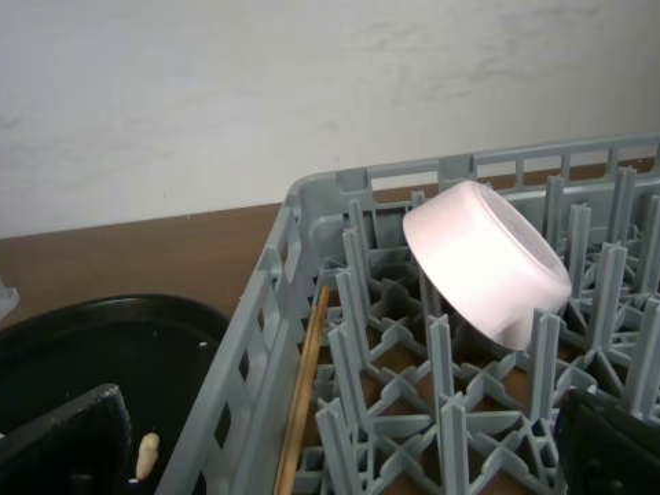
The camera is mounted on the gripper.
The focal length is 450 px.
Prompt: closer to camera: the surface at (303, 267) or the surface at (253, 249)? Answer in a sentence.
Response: The surface at (303, 267) is closer to the camera.

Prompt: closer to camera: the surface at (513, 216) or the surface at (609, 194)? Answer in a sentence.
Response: The surface at (513, 216) is closer to the camera.

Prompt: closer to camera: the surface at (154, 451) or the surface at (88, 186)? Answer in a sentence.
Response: The surface at (154, 451) is closer to the camera.

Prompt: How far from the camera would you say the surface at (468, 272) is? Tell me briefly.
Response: Depth: 25.5 centimetres.

